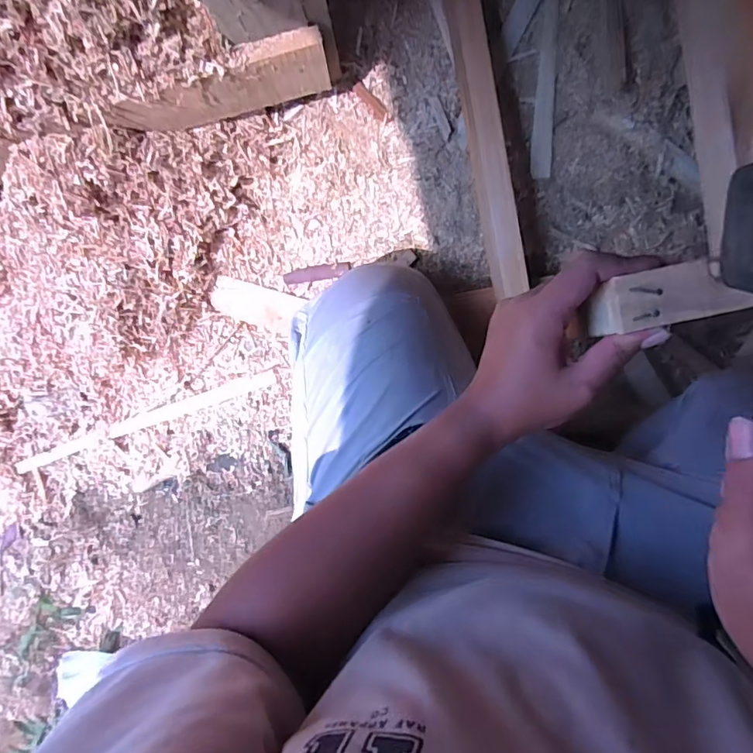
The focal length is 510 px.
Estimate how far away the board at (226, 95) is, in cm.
58.5
